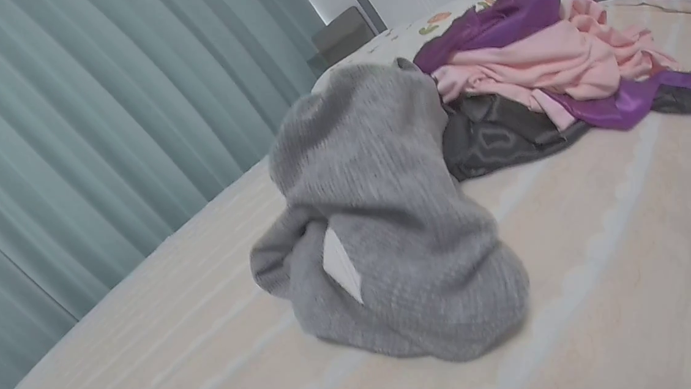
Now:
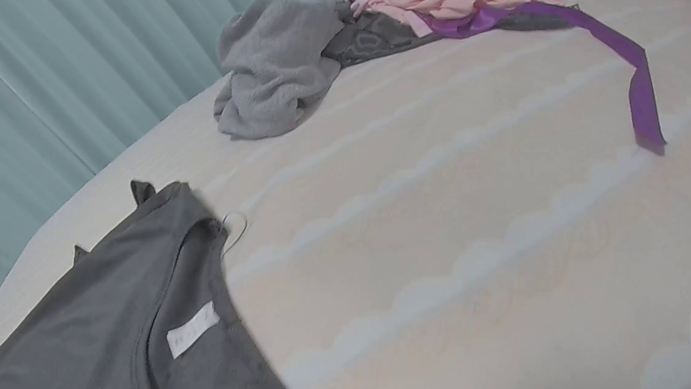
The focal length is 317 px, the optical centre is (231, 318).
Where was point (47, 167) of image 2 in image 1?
[27, 314]
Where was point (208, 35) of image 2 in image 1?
[189, 160]
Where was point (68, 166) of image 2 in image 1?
[49, 314]
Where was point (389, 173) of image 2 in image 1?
out of view
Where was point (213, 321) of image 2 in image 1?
out of view
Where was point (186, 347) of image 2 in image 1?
out of view
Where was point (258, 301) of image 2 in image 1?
out of view
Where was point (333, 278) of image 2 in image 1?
out of view
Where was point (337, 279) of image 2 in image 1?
out of view
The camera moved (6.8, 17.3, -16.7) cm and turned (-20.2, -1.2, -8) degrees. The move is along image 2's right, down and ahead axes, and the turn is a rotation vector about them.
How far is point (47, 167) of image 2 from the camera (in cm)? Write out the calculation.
Same point in image 1: (27, 314)
Lens distortion: too large to triangulate
Estimated depth ≈ 141.9 cm
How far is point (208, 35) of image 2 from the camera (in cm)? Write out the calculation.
Same point in image 1: (189, 160)
Lens distortion: too large to triangulate
Estimated depth ≈ 107.5 cm
